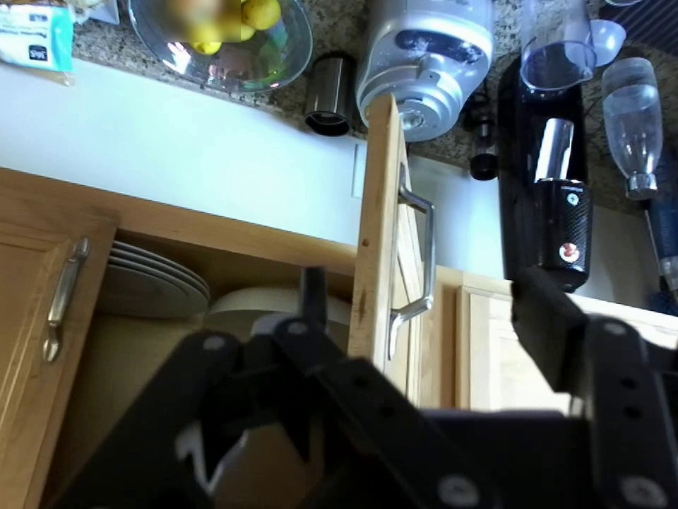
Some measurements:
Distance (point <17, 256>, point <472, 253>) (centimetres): 84
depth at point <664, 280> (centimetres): 116
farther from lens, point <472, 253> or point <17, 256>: point <472, 253>
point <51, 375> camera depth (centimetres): 47
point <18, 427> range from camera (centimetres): 46
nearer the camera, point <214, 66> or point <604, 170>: point <214, 66>
